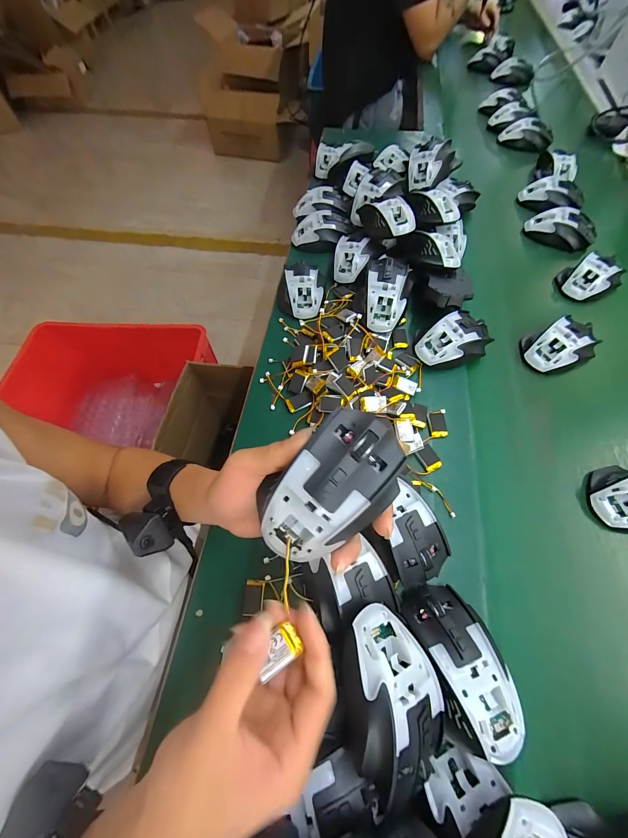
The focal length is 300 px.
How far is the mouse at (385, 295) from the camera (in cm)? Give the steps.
Opposite edges: (389, 256), (384, 334)
Physical size ≈ 11.2 cm
Size in the image = √((389 − 384)² + (334 − 256)²) = 78 px
Depth = focal length × physical size ÷ size in the image = 300 × 11.2 ÷ 78 = 43.1 cm
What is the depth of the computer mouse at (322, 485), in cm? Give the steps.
Opposite edges: (392, 424), (270, 549)
Physical size ≈ 11.7 cm
Size in the image = √((392 − 270)² + (549 − 424)²) = 175 px
Depth = focal length × physical size ÷ size in the image = 300 × 11.7 ÷ 175 = 20.1 cm
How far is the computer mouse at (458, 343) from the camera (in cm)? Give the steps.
Opposite edges: (426, 366), (480, 319)
Physical size ≈ 10.1 cm
Size in the image = √((480 − 426)² + (366 − 319)²) = 72 px
Depth = focal length × physical size ÷ size in the image = 300 × 10.1 ÷ 72 = 42.1 cm
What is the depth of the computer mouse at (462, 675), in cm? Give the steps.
Opposite edges: (427, 584), (511, 763)
Physical size ≈ 17.0 cm
Size in the image = √((511 − 427)² + (763 − 584)²) = 198 px
Depth = focal length × physical size ÷ size in the image = 300 × 17.0 ÷ 198 = 25.8 cm
